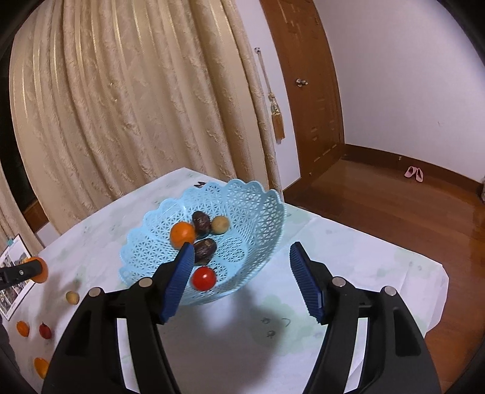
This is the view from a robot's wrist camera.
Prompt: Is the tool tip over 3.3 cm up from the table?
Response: yes

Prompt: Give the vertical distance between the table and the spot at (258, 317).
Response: 0.0 cm

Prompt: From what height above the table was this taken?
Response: 17.3 cm

